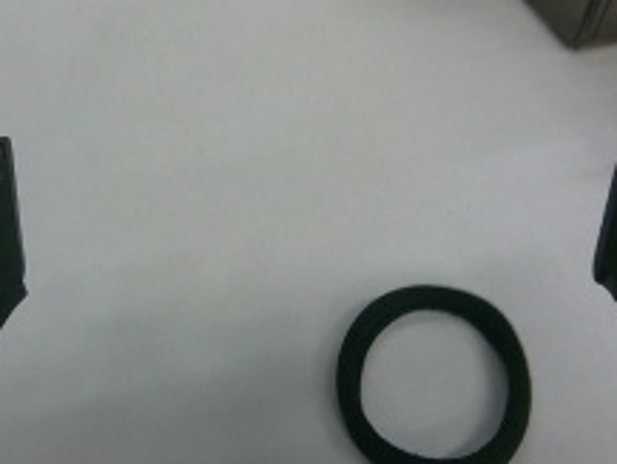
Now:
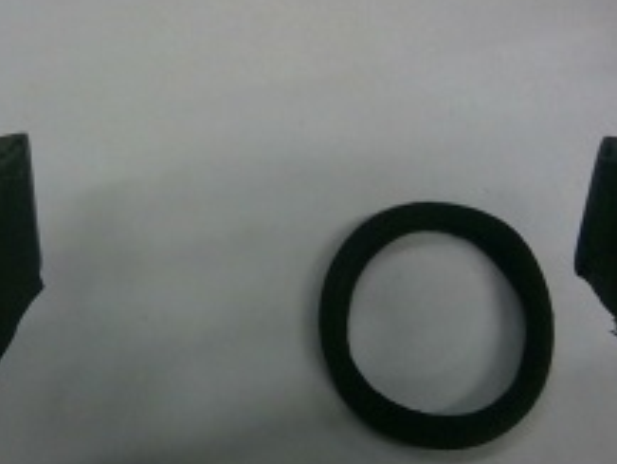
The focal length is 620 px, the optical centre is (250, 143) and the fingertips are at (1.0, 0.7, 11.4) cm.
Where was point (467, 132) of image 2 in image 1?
[464, 229]
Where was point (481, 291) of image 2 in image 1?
[474, 361]
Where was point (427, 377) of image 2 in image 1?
[428, 429]
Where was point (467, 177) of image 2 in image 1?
[463, 266]
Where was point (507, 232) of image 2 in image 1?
[495, 313]
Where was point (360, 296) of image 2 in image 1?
[370, 363]
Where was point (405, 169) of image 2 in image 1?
[408, 258]
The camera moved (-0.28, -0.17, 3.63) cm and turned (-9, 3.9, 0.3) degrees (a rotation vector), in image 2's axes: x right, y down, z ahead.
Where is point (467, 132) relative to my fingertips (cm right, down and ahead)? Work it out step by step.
Match in image 1: (464, 229)
Lens distortion: small
Corrected for the turn = (464, 229) rotated by (9, -3.9, -0.3) degrees = (416, 129)
Parallax in x = 416 - 467 = -51 px
Pixels from centre = 416 - 250 = 166 px
Depth = (focal length * move right - pixels from centre * move ahead) / parallax = (620 * (-0.28) - 166 * 3.63) / (-51) = (-173.6 - 602.58) / (-51) = -776.18 / (-51) = 15.2 cm
Right of the camera = (x - centre x) * depth / focal length = (467 - 250) * 15.2 / 620 = 5.3 cm
Down from the camera = (y - centre y) * depth / focal length = (132 - 143) * 15.2 / 620 = -0.3 cm
From the fingertips = (right, down, depth) - fingertips = (5.3, -0.3, 15.2) - (1.0, 0.7, 11.4) = (4.3, -1.0, 3.8) cm
If I closed now, would that point be between the fingertips? no
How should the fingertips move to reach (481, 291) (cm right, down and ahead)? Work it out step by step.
Match in image 1: (474, 361)
Lens distortion: small
Corrected for the turn = (474, 361) rotated by (9, -3.9, -0.3) degrees = (420, 252)
Parallax in x = 420 - 481 = -61 px
Pixels from centre = 420 - 250 = 170 px
Depth = (focal length * move right - pixels from centre * move ahead) / parallax = (620 * (-0.28) - 170 * 3.63) / (-61) = (-173.6 - 617.1) / (-61) = -790.7 / (-61) = 13.0 cm
Right of the camera = (x - centre x) * depth / focal length = (481 - 250) * 13.0 / 620 = 4.8 cm
Down from the camera = (y - centre y) * depth / focal length = (291 - 143) * 13.0 / 620 = 3.1 cm
From the fingertips = (right, down, depth) - fingertips = (4.8, 3.1, 13.0) - (1.0, 0.7, 11.4) = (3.8, 2.4, 1.6) cm
If I closed now, would that point be between the fingertips? no
